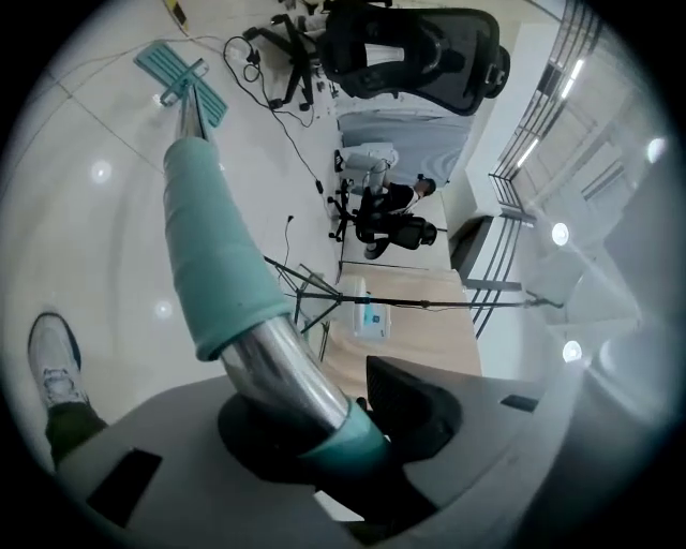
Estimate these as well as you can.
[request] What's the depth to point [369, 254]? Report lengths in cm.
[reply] 202.0cm
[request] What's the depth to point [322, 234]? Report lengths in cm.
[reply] 139.4cm
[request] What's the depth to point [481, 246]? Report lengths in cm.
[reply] 230.4cm
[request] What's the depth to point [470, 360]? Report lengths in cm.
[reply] 129.5cm
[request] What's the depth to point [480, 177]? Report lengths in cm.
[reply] 241.5cm
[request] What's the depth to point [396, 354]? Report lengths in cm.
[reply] 144.5cm
